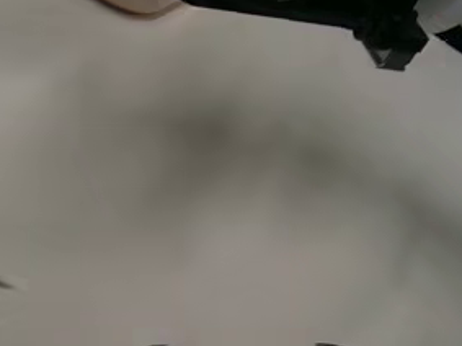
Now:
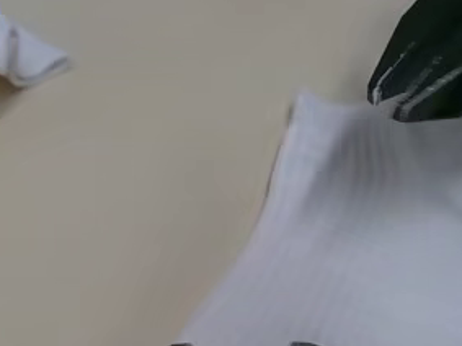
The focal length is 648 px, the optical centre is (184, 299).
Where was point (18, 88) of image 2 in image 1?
out of view
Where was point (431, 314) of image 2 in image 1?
out of view
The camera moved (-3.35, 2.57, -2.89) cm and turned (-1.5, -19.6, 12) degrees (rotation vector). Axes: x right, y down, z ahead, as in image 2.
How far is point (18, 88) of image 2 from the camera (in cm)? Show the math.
In image 1: out of view, so can't triangulate
Depth by eye ≈ 23.9 cm
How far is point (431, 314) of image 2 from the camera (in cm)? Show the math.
In image 1: out of view, so can't triangulate
Depth by eye ≈ 16.8 cm
